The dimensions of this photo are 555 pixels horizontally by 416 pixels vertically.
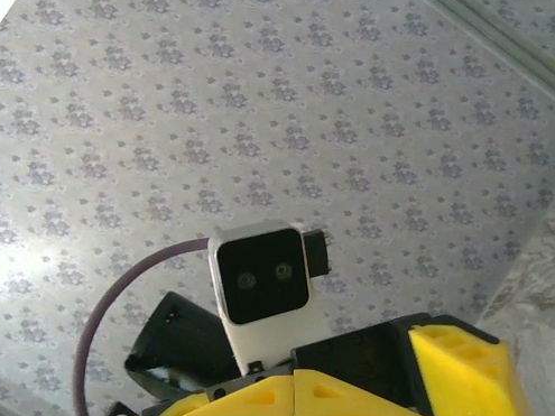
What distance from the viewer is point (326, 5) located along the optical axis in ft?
2.557

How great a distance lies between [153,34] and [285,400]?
2.574ft

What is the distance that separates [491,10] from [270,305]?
2.545ft

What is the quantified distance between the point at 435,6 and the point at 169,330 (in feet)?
2.502

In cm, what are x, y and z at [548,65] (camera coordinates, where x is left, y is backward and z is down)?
(-48.9, -78.2, -25.6)

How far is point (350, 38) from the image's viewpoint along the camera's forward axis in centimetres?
78.2

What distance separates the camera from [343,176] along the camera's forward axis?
2.551ft

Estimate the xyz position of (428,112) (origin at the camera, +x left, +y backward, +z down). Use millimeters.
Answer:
(-273, -790, -172)

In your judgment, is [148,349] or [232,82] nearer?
[148,349]

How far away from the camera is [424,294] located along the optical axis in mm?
786

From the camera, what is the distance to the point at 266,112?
2.525 ft

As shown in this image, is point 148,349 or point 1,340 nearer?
point 148,349

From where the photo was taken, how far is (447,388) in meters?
0.170

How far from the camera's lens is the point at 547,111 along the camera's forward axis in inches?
31.71

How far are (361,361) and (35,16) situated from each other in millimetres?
796

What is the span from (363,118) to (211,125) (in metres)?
0.268

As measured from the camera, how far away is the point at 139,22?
75.5 cm

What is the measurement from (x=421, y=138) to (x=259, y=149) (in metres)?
0.291

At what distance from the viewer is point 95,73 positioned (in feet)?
2.458

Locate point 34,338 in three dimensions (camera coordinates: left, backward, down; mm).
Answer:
(412, -737, 221)
